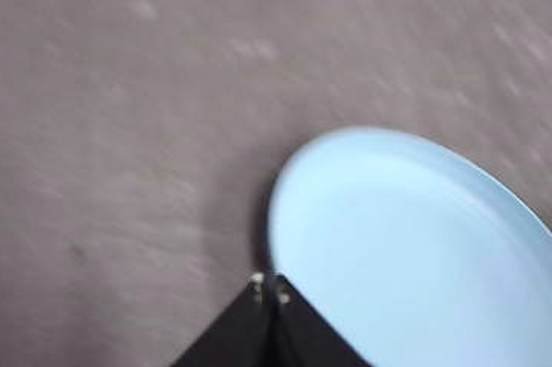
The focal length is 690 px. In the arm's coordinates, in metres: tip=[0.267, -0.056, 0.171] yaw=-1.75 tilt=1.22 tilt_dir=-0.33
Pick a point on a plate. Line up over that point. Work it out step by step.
Plate: at (442, 279)
Spot straight below the gripper: below the image
Gap right in the image ≈ 0.169 m
Gap up in the image ≈ 0.165 m
Image right, in the arm's axes = (cos(yaw), sin(yaw)) = (cos(-1.75), sin(-1.75)) = (-0.178, -0.984)
Image up, in the arm's axes = (-sin(yaw), cos(yaw)) = (0.984, -0.178)
Move = gap right · image right + gap up · image up = 0.169 · (-0.178, -0.984) + 0.165 · (0.984, -0.178) = (0.132, -0.196) m
Goal = tip + move = (0.267, -0.056) + (0.132, -0.196) = (0.399, -0.252) m
Length of the move = √(0.132² + (-0.196)²) = 0.236 m
Lined up before moving (within 0.02 m)? 0.236 ≥ 0.02, so no
